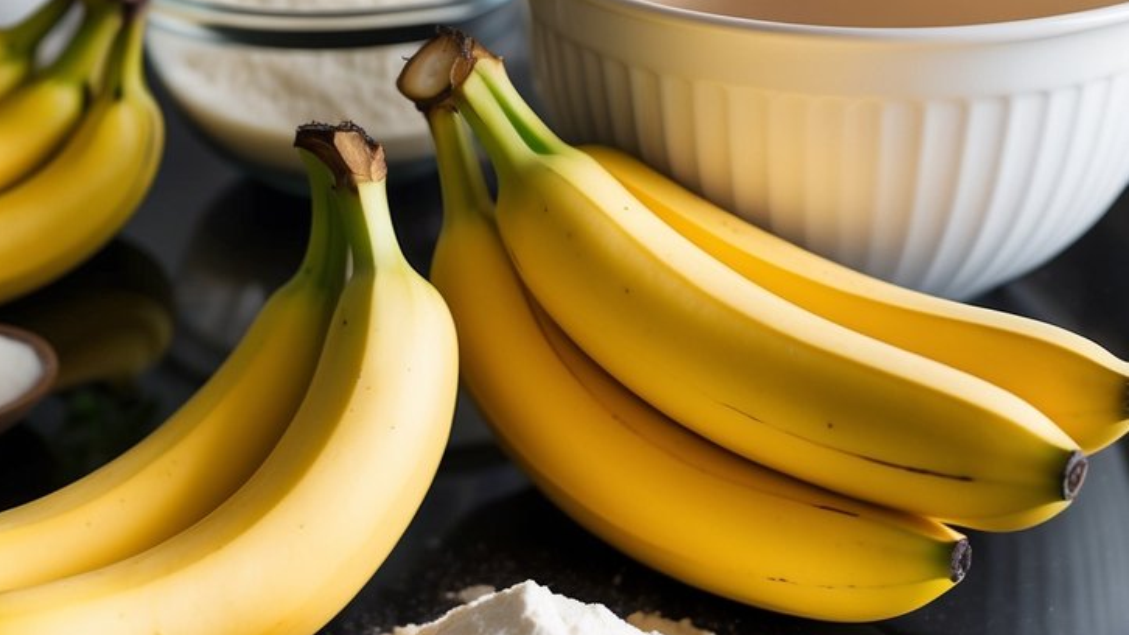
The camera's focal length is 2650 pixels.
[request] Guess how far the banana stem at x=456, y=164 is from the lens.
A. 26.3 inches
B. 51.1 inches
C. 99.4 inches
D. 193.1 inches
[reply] A. 26.3 inches
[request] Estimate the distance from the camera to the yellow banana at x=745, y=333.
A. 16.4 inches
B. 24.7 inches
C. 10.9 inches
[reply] B. 24.7 inches
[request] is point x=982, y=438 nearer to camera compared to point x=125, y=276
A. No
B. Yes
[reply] B. Yes
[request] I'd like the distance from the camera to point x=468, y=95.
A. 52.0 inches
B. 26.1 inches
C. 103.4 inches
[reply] B. 26.1 inches
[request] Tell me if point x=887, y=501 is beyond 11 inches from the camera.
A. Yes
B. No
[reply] A. Yes
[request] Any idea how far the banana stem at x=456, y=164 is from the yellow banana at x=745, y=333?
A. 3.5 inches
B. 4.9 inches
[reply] A. 3.5 inches
